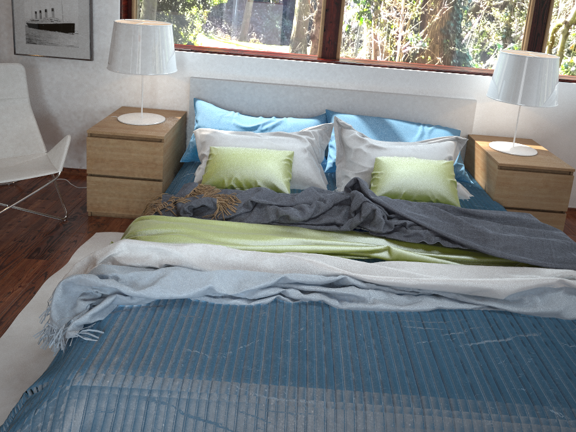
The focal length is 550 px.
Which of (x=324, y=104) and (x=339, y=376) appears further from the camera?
(x=324, y=104)

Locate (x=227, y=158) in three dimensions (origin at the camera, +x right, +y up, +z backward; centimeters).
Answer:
(-32, 30, -291)

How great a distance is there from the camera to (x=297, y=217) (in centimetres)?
242

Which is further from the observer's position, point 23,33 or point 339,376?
point 23,33

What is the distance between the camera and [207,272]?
6.58 ft

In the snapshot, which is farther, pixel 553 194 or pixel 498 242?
pixel 553 194

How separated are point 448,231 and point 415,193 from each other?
0.53m

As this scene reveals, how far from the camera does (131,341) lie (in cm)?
179

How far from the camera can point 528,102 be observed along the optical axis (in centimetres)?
302

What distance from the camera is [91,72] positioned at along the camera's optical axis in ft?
11.6

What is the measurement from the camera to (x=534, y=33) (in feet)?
11.3

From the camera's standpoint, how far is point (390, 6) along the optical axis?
3.42 m

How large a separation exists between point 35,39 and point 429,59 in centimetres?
258

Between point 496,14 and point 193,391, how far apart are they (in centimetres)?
300

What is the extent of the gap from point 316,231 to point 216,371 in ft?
2.85

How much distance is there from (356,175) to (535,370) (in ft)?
4.77

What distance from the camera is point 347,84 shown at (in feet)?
11.5

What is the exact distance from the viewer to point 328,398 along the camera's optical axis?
1641 millimetres

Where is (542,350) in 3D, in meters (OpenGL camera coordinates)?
(0.83, -0.43, -1.90)

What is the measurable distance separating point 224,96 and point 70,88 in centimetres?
102

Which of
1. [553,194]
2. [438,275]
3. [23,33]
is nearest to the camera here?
[438,275]

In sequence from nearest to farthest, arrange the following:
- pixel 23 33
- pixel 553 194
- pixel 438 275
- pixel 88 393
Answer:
1. pixel 88 393
2. pixel 438 275
3. pixel 553 194
4. pixel 23 33

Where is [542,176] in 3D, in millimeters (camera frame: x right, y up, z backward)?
(1415, 217, -3058)
